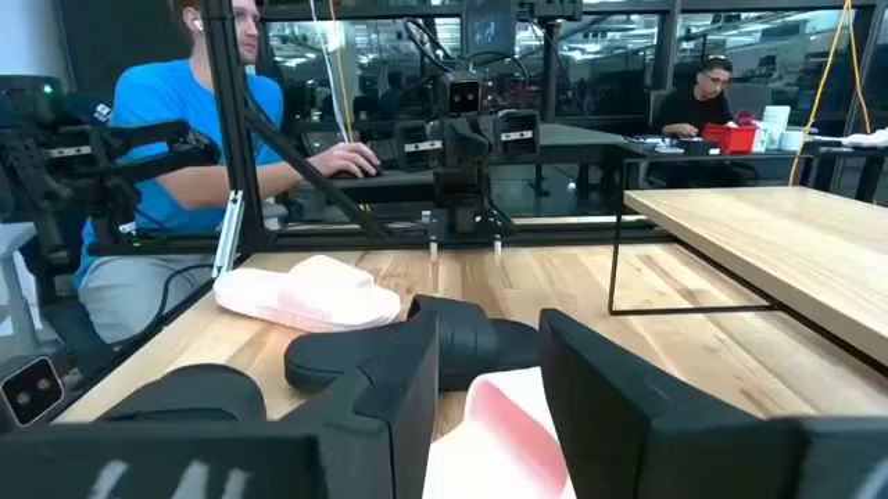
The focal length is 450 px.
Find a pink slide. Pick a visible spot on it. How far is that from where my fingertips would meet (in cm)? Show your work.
Where the fingertips would meet: at (497, 328), depth ≈ 10.9 cm
Pink slide: at (322, 298), depth ≈ 48.6 cm
Forward = object depth - fingertip depth = 48.6 - 10.9 = 37.7 cm
Right of the fingertips ≈ -15.3 cm
Down from the fingertips ≈ 3.3 cm
Straight-line distance = √(forward² + right² + down²) = √(37.7² + (-15.3)² + 3.3²) = 40.8 cm
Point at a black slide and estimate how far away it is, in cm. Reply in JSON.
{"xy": [486, 345], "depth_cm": 39.2}
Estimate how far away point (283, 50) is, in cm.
335.5
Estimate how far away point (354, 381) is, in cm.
7.0
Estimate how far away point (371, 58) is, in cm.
328.2
